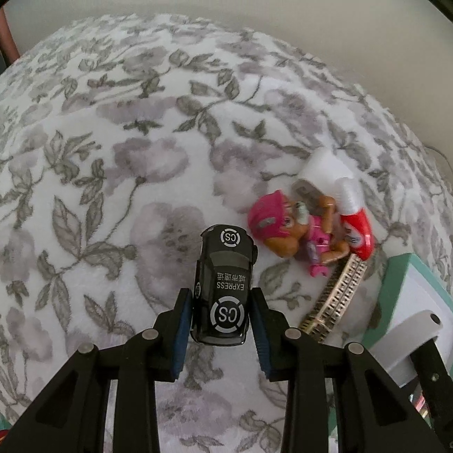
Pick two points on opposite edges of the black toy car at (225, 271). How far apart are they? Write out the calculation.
Real size ≈ 6.8 cm
Endpoints: (216, 345), (231, 225)
Size in pixels = √((231 - 216)² + (345 - 225)²) = 121 px
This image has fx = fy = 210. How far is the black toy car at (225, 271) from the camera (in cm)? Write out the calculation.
Distance = focal length × real size / size in pixels = 210 × 6.8 / 121 = 11.8 cm
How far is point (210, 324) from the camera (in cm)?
10.3
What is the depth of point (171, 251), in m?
0.15
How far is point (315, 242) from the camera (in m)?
0.14
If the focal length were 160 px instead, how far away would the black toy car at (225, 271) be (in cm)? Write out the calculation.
Distance = focal length × real size / size in pixels = 160 × 6.8 / 121 = 9.0 cm
